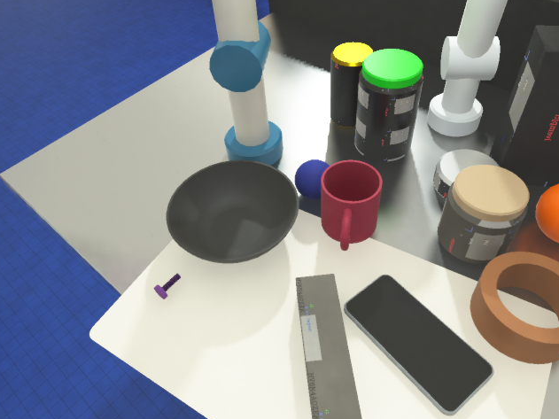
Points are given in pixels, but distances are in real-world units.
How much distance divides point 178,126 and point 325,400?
52.5cm

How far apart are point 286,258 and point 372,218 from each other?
4.73 inches

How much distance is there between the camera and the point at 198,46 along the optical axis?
2.284 m

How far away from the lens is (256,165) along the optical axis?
0.640 metres

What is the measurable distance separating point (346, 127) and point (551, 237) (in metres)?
0.334

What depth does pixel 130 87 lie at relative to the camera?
208.2 cm

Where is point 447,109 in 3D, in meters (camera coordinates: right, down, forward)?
(0.261, -0.155, 0.705)

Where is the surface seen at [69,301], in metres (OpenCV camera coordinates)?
(-0.620, 0.271, 1.352)

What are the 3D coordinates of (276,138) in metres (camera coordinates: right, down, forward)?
(-0.004, -0.108, 0.693)

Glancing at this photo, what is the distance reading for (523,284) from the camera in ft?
1.755

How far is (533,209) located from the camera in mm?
615

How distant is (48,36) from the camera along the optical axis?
2.473 m

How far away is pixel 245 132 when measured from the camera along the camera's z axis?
0.666m

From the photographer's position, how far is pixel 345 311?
0.528 metres

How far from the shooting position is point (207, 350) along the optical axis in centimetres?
51.6
